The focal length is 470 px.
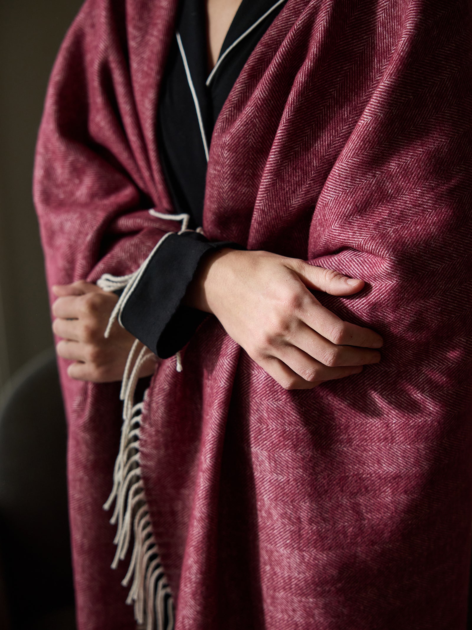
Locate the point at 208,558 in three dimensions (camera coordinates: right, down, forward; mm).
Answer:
(-35, 307, 592)

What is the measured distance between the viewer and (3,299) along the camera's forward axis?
1.02 metres

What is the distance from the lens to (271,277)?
50 centimetres

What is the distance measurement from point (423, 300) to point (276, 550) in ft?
1.13

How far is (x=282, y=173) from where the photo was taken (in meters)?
0.51

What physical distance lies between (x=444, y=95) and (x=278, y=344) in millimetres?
290

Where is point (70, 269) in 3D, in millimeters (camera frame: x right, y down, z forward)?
(-249, -68, 708)

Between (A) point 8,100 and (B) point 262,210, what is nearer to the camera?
(B) point 262,210

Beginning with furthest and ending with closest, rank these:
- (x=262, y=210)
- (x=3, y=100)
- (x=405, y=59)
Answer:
(x=3, y=100), (x=262, y=210), (x=405, y=59)

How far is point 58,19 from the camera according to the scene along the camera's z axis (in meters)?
0.91

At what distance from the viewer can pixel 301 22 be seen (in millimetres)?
487

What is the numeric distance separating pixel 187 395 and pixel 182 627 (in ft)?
0.97

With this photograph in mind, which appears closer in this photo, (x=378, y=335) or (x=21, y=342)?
(x=378, y=335)

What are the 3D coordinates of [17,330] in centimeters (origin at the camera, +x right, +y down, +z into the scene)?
(-49, 4, 106)

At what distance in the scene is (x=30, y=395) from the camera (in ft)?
3.07

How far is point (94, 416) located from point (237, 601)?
1.07 ft

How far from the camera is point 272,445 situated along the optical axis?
1.81 feet

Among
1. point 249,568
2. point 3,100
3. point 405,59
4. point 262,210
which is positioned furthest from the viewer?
point 3,100

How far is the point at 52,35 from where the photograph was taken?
92 cm

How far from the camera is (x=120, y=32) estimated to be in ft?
2.20

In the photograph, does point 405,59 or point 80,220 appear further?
point 80,220

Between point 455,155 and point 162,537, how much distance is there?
63 centimetres

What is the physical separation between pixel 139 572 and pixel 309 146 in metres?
0.64
